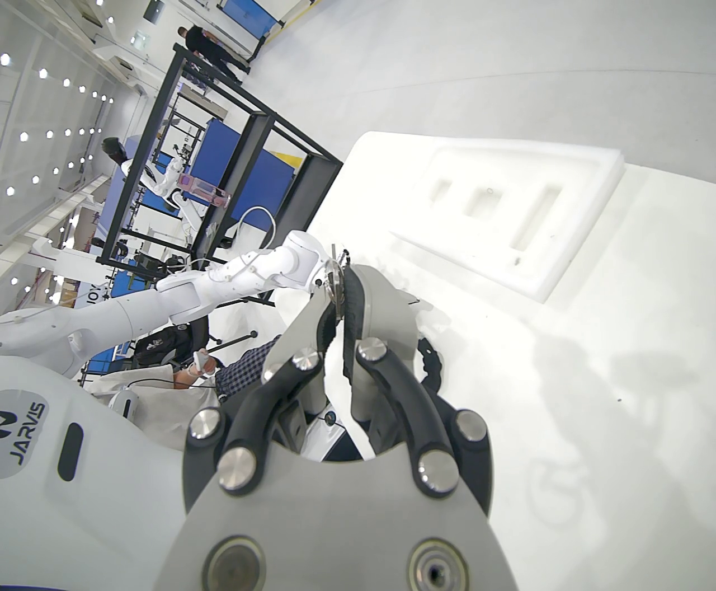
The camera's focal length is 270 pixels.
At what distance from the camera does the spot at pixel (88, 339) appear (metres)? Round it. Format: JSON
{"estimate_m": 0.4}
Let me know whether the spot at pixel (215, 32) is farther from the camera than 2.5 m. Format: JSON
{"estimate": true}
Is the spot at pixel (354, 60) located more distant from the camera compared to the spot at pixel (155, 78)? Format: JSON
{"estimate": false}
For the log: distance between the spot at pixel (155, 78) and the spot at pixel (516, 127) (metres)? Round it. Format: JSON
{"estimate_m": 6.7}
